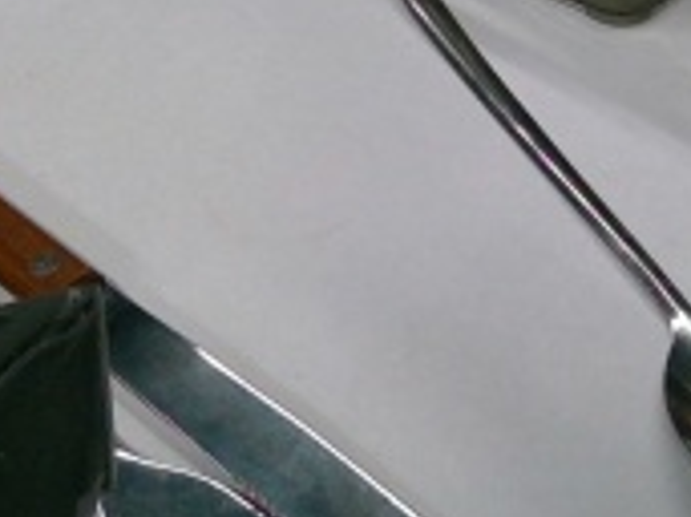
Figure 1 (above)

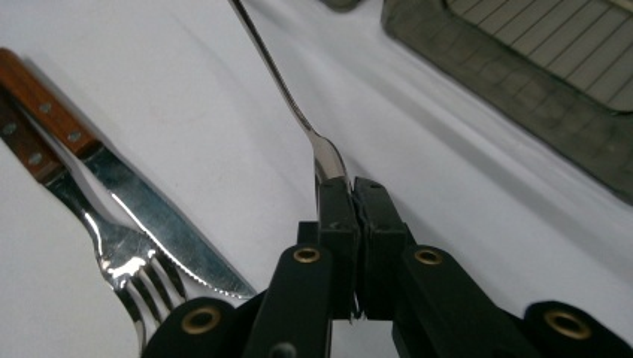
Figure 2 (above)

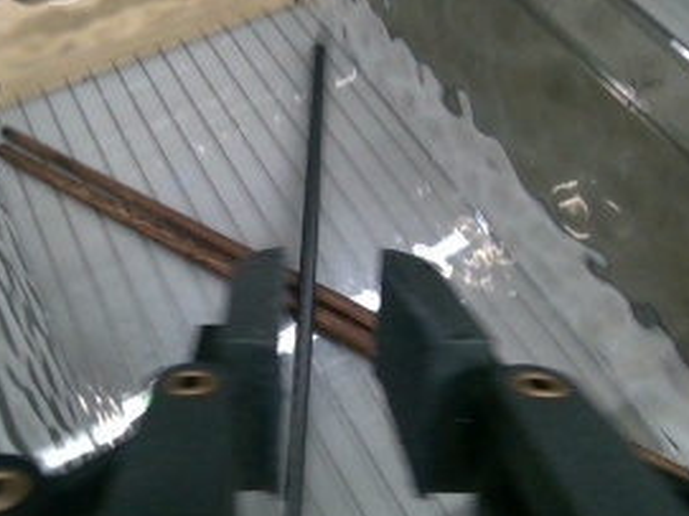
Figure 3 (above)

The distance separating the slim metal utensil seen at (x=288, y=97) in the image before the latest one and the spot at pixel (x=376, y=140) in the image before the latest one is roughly 5.0 centimeters.
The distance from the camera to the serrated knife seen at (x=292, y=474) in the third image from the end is 15.1 centimeters.
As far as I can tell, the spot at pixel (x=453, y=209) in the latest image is 20.7 centimeters from the camera.
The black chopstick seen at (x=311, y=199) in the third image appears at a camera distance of 20.2 centimeters.
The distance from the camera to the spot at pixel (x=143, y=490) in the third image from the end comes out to 15.3 centimeters.
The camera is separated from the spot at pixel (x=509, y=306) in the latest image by 19.2 centimeters.
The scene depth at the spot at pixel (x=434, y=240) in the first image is 18.5 centimeters.
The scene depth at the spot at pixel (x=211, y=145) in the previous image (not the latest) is 15.8 centimeters.
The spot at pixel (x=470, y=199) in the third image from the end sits 19.1 centimeters from the camera.
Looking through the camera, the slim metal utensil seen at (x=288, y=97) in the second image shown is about 16.5 centimeters away.
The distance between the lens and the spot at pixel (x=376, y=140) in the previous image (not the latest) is 15.1 centimeters.
